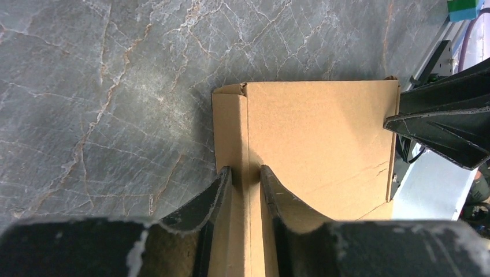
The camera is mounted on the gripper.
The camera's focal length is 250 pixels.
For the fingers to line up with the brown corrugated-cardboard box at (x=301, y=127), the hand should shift 3.7 cm right.
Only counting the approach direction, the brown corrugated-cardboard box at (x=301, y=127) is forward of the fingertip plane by 3.1 cm.
